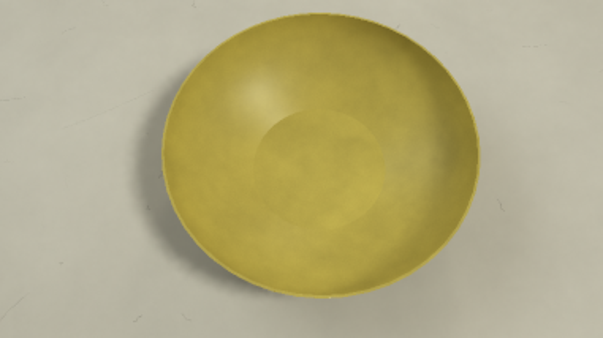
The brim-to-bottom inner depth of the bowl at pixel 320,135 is 0.051 meters.
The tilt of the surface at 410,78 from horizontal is 47 degrees.
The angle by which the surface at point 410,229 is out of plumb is 53 degrees.
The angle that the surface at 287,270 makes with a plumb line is 50 degrees.
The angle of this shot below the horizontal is 67 degrees.
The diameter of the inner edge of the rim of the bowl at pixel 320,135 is 0.209 meters.
